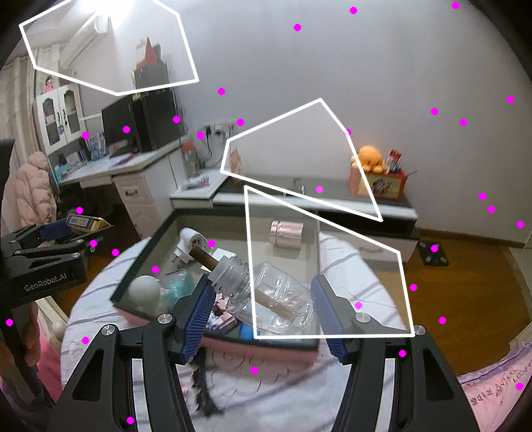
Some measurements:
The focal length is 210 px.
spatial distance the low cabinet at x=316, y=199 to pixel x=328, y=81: 707 mm
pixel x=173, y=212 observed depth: 383 mm
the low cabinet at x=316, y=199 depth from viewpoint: 1061 mm
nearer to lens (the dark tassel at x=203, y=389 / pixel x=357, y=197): the dark tassel at x=203, y=389
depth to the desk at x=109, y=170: 973 mm
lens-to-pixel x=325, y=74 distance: 883 mm
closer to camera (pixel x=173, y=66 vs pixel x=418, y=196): pixel x=173, y=66
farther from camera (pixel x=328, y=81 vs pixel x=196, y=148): pixel x=196, y=148
